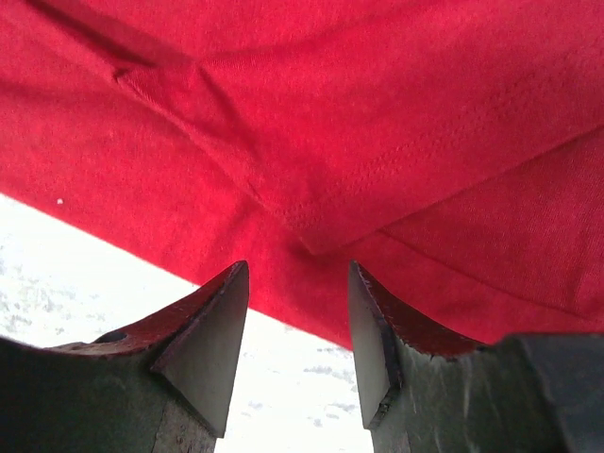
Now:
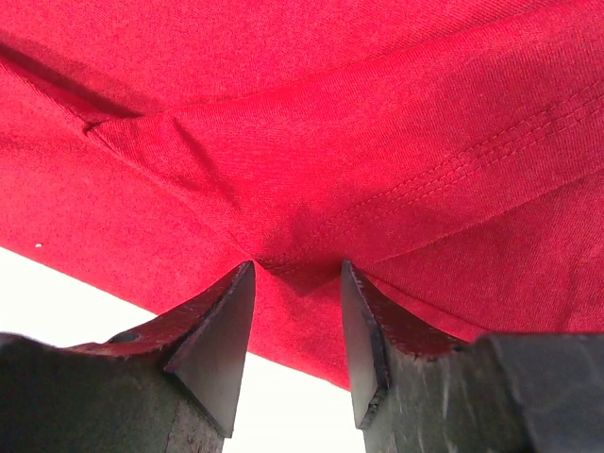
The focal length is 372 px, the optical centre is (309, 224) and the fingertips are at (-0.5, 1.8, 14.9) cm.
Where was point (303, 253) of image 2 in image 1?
[318, 207]
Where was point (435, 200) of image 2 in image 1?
[451, 154]
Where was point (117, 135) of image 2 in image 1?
[146, 82]
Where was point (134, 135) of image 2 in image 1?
[162, 83]
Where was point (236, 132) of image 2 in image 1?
[260, 81]
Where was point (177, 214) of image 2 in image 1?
[197, 169]
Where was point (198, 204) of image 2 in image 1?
[220, 152]
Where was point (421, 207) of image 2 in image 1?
[437, 160]
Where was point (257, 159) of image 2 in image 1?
[279, 108]
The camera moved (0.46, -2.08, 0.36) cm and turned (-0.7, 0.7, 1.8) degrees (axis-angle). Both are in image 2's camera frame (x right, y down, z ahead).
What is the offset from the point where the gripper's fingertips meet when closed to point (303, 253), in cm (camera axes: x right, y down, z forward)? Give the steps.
Match in image 1: (318, 207)
Lens distortion: small
With the camera's turn undone = (318, 207) rotated by (0.7, -0.7, -1.8) degrees = (313, 202)
Parallax in y = 202 − 253 = -51 px
Pixels from centre = 202 − 224 = -22 px
Depth = (focal length × move down − pixels from centre × move ahead) ÷ parallax = (372 × (-2.08) − (-22) × 0.36) ÷ (-51) = (-773.76 − (-7.92)) ÷ (-51) = -765.84 ÷ (-51) = 15.0 cm
Right of the camera = (x − centre x) × depth ÷ focal length = (303 − 309) × 15.0 ÷ 372 = -0.2 cm
Down from the camera = (y − centre y) × depth ÷ focal length = (253 − 224) × 15.0 ÷ 372 = 1.2 cm
Offset = (right, down, depth) − fingertips = (-0.2, 1.2, 15.0) − (-0.5, 1.8, 14.9) = (0.3, -0.6, 0.1) cm
Would closing now pinch that exact spot? maybe
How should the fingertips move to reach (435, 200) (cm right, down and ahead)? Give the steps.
Match in image 1: (451, 154)
Lens distortion: small
With the camera's turn undone = (451, 154) rotated by (0.7, -0.7, -1.8) degrees = (444, 145)
Parallax in y = 145 − 200 = -55 px
Pixels from centre = 145 − 224 = -79 px
Depth = (focal length × move down − pixels from centre × move ahead) ÷ parallax = (372 × (-2.08) − (-79) × 0.36) ÷ (-55) = (-773.76 − (-28.44)) ÷ (-55) = -745.32 ÷ (-55) = 13.6 cm
Right of the camera = (x − centre x) × depth ÷ focal length = (435 − 309) × 13.6 ÷ 372 = 4.6 cm
Down from the camera = (y − centre y) × depth ÷ focal length = (200 − 224) × 13.6 ÷ 372 = -0.9 cm
Offset = (right, down, depth) − fingertips = (4.6, -0.9, 13.6) − (-0.5, 1.8, 14.9) = (5.1, -2.7, -1.3) cm
Would closing now pinch that exact spot? no
